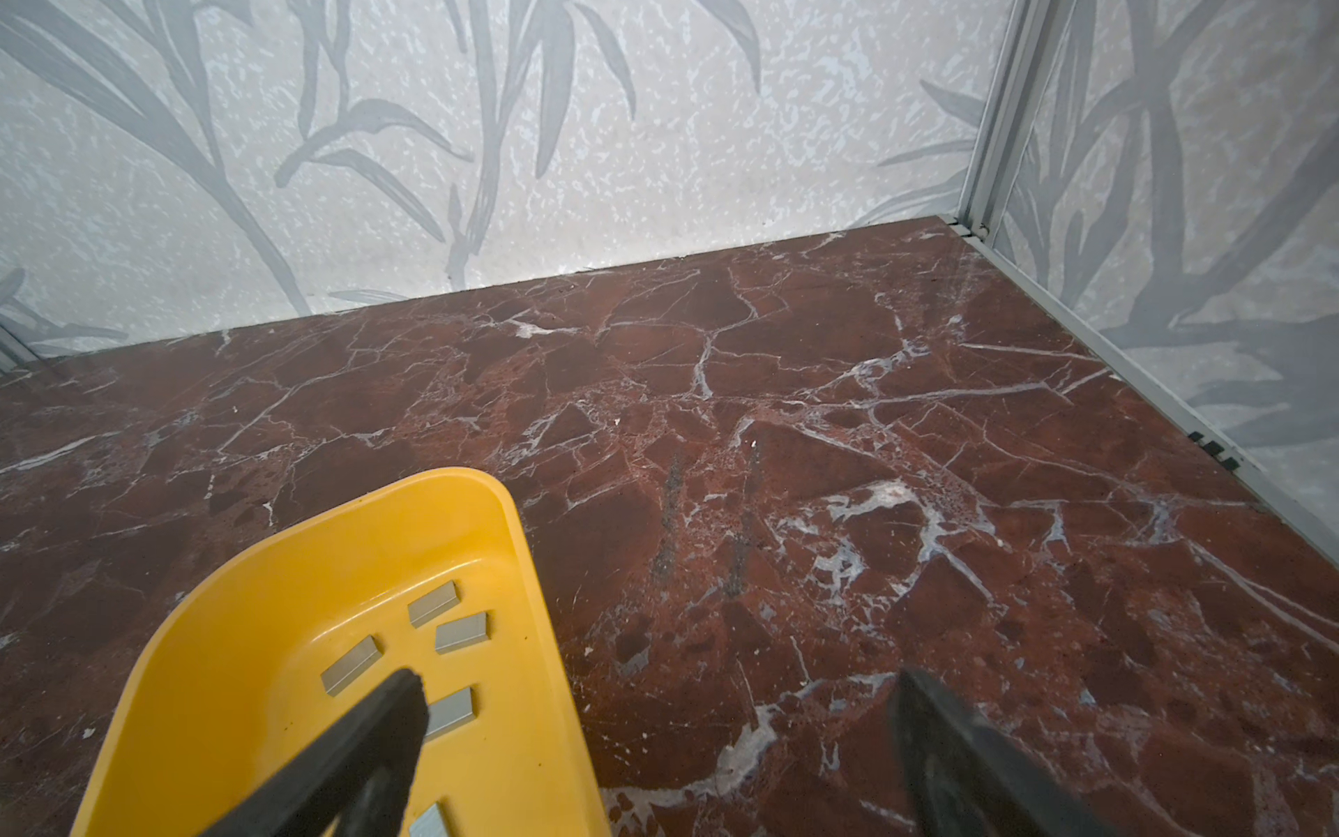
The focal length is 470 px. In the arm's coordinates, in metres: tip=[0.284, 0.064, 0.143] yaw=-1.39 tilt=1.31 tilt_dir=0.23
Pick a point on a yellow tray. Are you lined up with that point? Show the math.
Yellow tray: pixel (225, 702)
Spot straight below the gripper: (706, 833)
Offset right in the image ≈ -0.219 m
Offset up in the image ≈ 0.047 m
Image right, in the arm's axes = (cos(yaw), sin(yaw)) = (cos(-1.39), sin(-1.39)) = (0.180, -0.984)
Image up, in the arm's axes = (-sin(yaw), cos(yaw)) = (0.984, 0.180)
Move = offset right × image right + offset up × image up = -0.219 × (0.180, -0.984) + 0.047 × (0.984, 0.180) = (0.007, 0.224) m
Target = tip + move = (0.284, 0.064) + (0.007, 0.224) = (0.291, 0.288) m
Distance to move = √(0.007² + 0.224²) = 0.224 m
Lined up (within 0.02 m)? 0.224 ≥ 0.02, so no
